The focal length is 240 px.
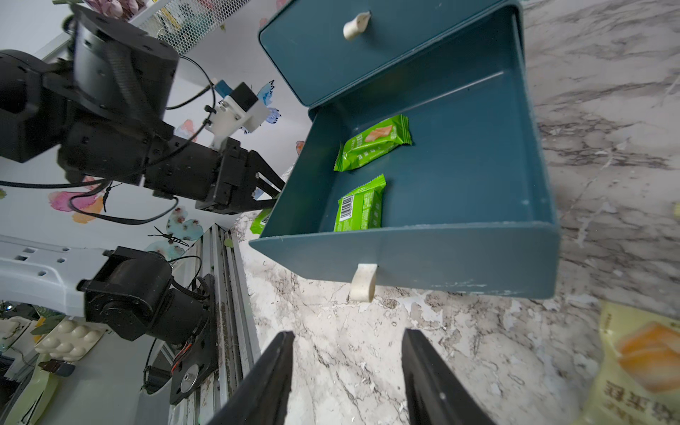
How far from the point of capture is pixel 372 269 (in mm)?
145

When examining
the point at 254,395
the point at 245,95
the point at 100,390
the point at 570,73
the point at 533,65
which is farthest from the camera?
the point at 100,390

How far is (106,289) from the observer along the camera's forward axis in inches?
10.74

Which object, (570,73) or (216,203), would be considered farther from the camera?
(570,73)

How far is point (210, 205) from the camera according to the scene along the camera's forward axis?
23.8 cm

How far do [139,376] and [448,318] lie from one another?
1.626ft

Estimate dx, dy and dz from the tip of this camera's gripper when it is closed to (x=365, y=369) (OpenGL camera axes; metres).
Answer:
(0.021, -0.082, -0.119)

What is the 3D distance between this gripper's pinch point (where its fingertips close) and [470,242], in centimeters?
6.6

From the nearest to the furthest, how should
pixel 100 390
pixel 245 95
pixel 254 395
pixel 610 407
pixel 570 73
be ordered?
pixel 254 395 < pixel 610 407 < pixel 245 95 < pixel 570 73 < pixel 100 390

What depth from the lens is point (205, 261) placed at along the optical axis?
1.741 ft

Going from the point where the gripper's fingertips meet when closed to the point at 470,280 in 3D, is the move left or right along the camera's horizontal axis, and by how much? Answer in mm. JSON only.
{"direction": "right", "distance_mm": 67}

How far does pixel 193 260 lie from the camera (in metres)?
0.566

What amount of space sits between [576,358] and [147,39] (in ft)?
1.158

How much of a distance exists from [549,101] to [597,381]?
0.280m

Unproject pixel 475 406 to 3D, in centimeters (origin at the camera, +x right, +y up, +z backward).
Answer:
(3.4, -4.7, -6.1)

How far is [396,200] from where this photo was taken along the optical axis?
21.0 cm

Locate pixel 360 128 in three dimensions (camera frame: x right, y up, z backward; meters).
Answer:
(0.023, 0.098, -0.300)

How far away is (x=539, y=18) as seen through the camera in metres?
0.397

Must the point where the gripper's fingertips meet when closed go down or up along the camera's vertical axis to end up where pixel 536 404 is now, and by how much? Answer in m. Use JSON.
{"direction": "down", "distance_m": 0.061}

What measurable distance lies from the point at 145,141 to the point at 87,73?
0.053 m

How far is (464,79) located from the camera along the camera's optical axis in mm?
228

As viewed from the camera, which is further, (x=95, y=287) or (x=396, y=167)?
(x=95, y=287)

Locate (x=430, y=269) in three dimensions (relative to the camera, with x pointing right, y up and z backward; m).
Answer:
(0.048, -0.029, -0.129)

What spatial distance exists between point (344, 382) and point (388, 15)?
28.5 cm

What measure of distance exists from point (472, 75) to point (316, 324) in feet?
0.944

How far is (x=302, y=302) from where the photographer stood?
30.4 centimetres

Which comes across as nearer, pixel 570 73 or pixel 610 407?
pixel 610 407
